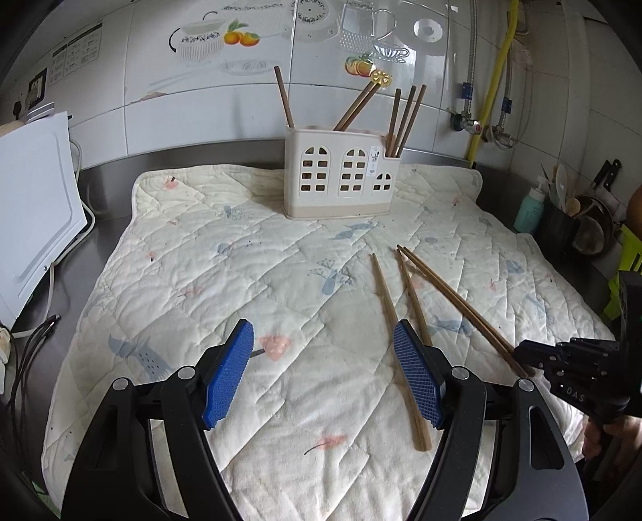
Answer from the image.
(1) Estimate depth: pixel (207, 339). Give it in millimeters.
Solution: about 190 millimetres
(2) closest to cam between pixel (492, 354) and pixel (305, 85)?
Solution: pixel (492, 354)
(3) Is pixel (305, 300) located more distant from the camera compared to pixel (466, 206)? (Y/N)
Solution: N
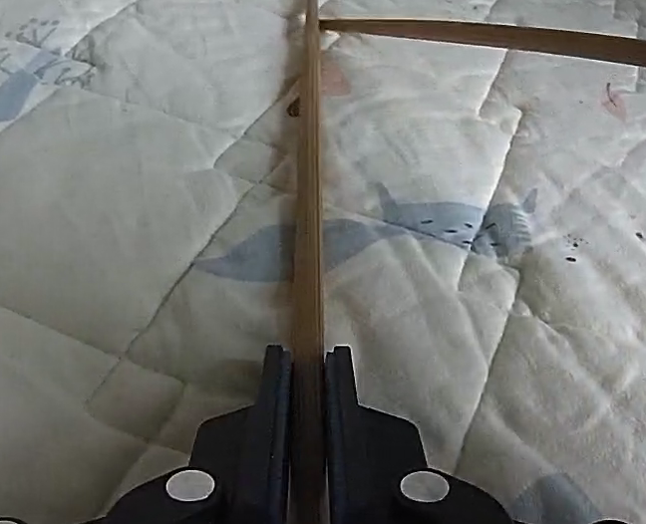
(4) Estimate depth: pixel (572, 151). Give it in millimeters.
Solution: about 202 millimetres
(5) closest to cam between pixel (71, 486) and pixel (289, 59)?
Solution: pixel (71, 486)
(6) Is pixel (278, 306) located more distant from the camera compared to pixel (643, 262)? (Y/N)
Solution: N
